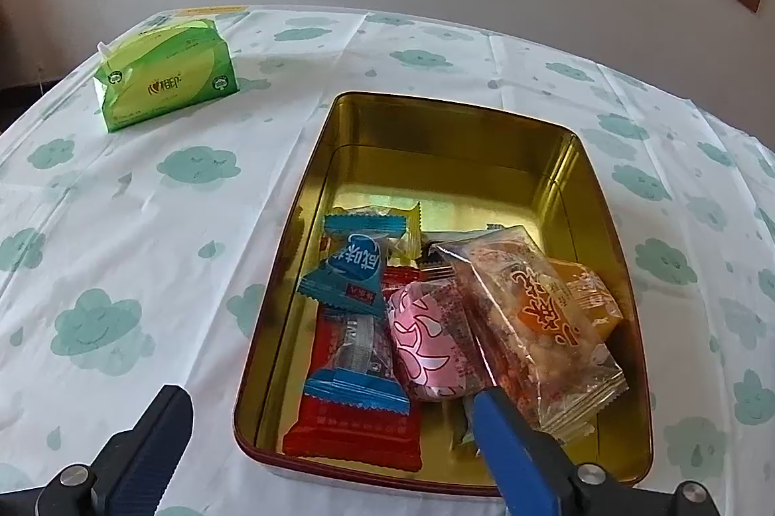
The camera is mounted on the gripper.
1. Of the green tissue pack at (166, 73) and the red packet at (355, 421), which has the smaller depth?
red packet
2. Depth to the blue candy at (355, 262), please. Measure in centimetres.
19.2
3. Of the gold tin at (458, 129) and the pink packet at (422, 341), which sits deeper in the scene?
gold tin
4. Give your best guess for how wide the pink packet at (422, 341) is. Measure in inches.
1.3
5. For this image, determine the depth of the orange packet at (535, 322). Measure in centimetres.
15.0
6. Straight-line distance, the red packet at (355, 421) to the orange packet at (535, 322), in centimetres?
8.8
